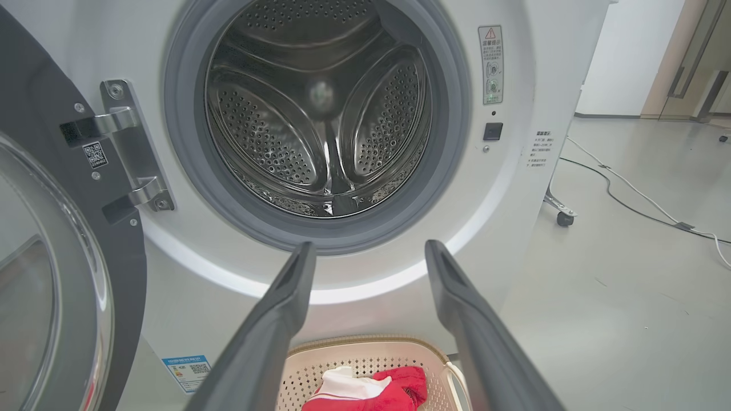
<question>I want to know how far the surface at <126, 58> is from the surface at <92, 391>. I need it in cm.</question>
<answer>26.6</answer>
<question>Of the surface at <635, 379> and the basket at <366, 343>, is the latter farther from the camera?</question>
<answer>nope</answer>
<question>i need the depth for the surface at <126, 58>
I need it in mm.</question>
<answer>239</answer>
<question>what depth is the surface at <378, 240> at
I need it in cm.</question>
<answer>37.8</answer>
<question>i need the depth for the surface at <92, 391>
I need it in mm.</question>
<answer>159</answer>
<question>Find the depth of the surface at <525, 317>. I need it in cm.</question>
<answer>65.2</answer>
